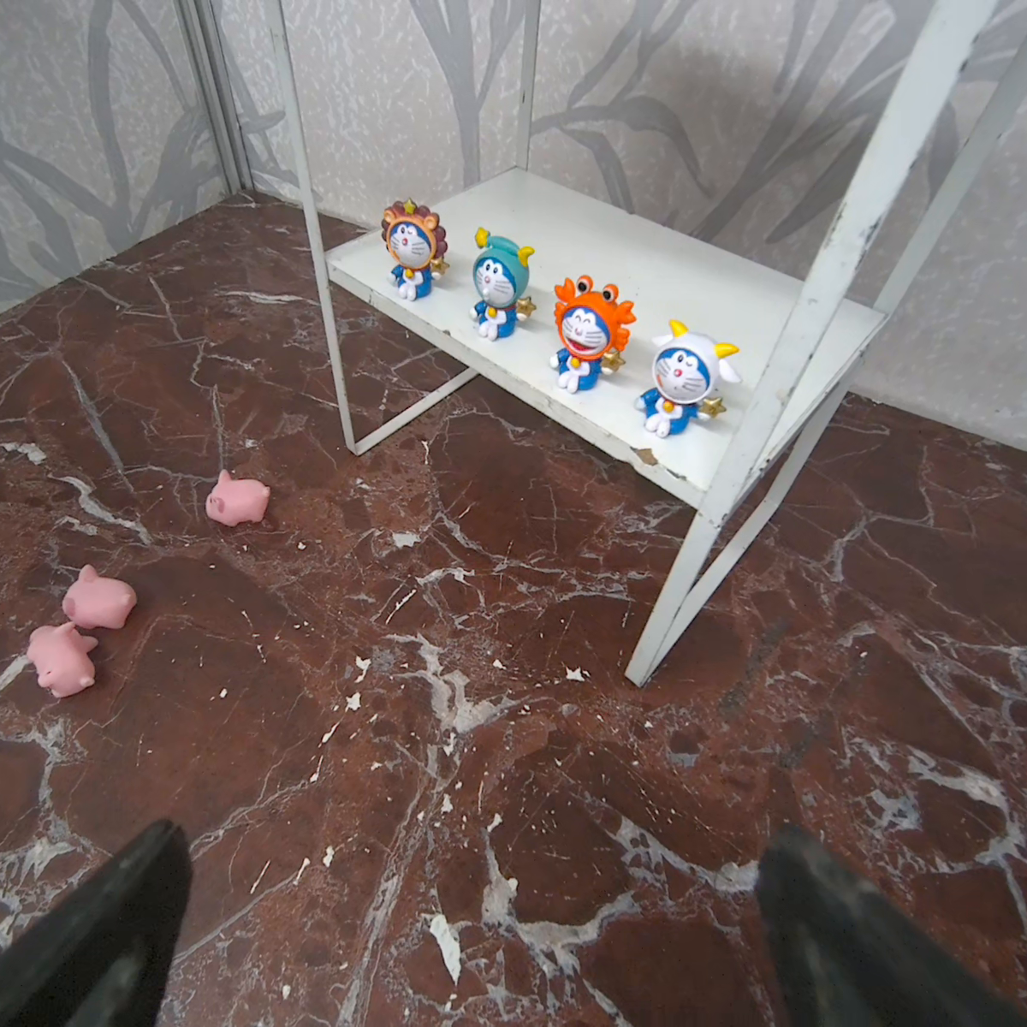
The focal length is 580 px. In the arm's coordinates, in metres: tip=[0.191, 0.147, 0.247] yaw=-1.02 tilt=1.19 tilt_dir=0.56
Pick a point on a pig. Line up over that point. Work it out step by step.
Pig: at (102, 601)
Going straight down, the gripper lands at: (465, 990)
Error right in the image ≈ -0.240 m
Error up in the image ≈ 0.192 m
Image right, in the arm's axes = (cos(yaw), sin(yaw)) = (cos(-1.02), sin(-1.02)) = (0.523, -0.852)
Image up, in the arm's axes = (-sin(yaw), cos(yaw)) = (0.852, 0.523)
Move = error right × image right + error up × image up = -0.240 × (0.523, -0.852) + 0.192 × (0.852, 0.523) = (0.038, 0.305) m
Target = tip + move = (0.191, 0.147) + (0.038, 0.305) = (0.229, 0.452) m
Length of the move = √(0.038² + 0.305²) = 0.307 m
Lined up before the move (within 0.02 m)? 0.307 ≥ 0.02, so no
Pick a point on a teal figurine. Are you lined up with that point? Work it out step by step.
Teal figurine: at (501, 276)
Going straight down, the gripper lands at: (465, 990)
Error right in the image ≈ 0.020 m
Error up in the image ≈ 0.258 m
Image right, in the arm's axes = (cos(yaw), sin(yaw)) = (cos(-1.02), sin(-1.02)) = (0.523, -0.852)
Image up, in the arm's axes = (-sin(yaw), cos(yaw)) = (0.852, 0.523)
Move = error right × image right + error up × image up = 0.020 × (0.523, -0.852) + 0.258 × (0.852, 0.523) = (0.230, 0.118) m
Target = tip + move = (0.191, 0.147) + (0.230, 0.118) = (0.421, 0.265) m
Length of the move = √(0.230² + 0.118²) = 0.259 m
Lined up (within 0.02 m)? 0.259 ≥ 0.02, so no
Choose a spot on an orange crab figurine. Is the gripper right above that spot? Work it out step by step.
Orange crab figurine: at (592, 318)
Going straight down, the gripper lands at: (465, 990)
Error right in the image ≈ 0.060 m
Error up in the image ≈ 0.217 m
Image right, in the arm's axes = (cos(yaw), sin(yaw)) = (cos(-1.02), sin(-1.02)) = (0.523, -0.852)
Image up, in the arm's axes = (-sin(yaw), cos(yaw)) = (0.852, 0.523)
Move = error right × image right + error up × image up = 0.060 × (0.523, -0.852) + 0.217 × (0.852, 0.523) = (0.216, 0.062) m
Target = tip + move = (0.191, 0.147) + (0.216, 0.062) = (0.407, 0.209) m
Length of the move = √(0.216² + 0.062²) = 0.225 m
Lined up (within 0.02 m)? 0.225 ≥ 0.02, so no
